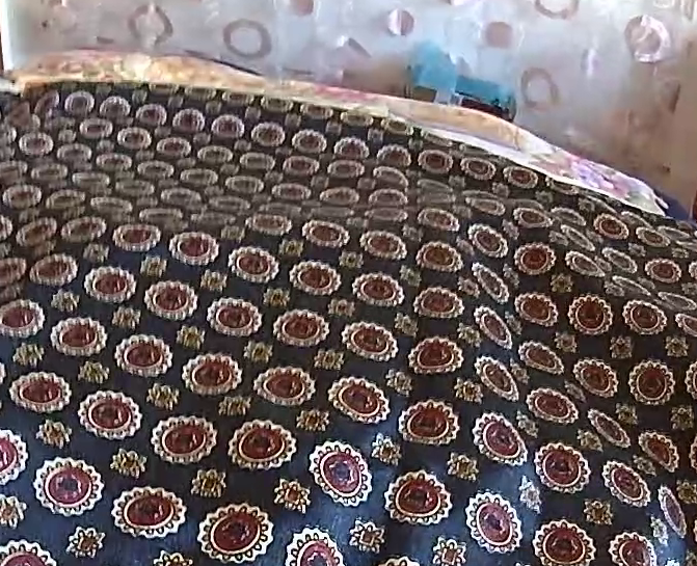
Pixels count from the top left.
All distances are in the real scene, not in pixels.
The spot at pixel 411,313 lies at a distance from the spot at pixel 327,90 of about 1.27 meters.
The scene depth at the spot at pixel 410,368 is 0.19 meters.
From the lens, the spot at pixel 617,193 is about 1.27 meters away.
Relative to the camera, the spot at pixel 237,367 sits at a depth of 0.18 meters.
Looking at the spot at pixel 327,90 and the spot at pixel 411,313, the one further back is the spot at pixel 327,90.
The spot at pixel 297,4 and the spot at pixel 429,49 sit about 0.42 meters from each other.
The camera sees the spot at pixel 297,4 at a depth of 1.93 meters.
